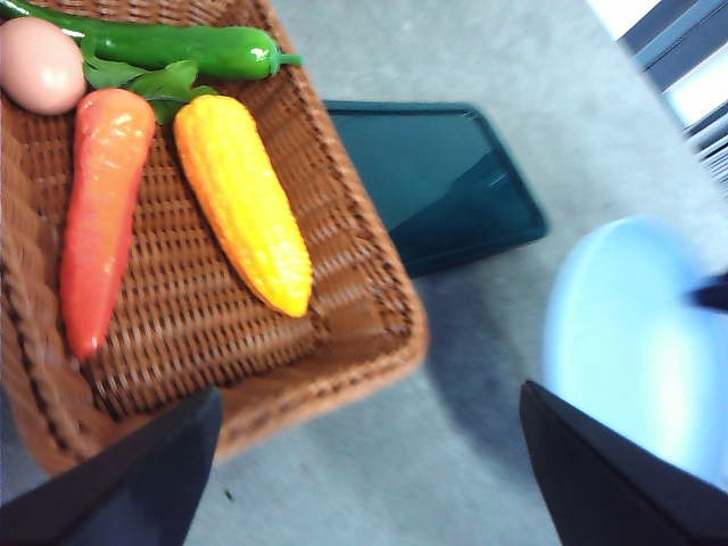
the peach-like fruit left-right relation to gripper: left
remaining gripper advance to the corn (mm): 173
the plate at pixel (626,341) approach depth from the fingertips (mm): 198
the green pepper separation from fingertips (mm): 280
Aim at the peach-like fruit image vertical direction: up
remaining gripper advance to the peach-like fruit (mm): 179
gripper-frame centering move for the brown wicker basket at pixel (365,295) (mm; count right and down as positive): -5, 50
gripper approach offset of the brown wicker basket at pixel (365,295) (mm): 181
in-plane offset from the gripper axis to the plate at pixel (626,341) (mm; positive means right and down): 165, 90
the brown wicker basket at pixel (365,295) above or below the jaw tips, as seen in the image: above
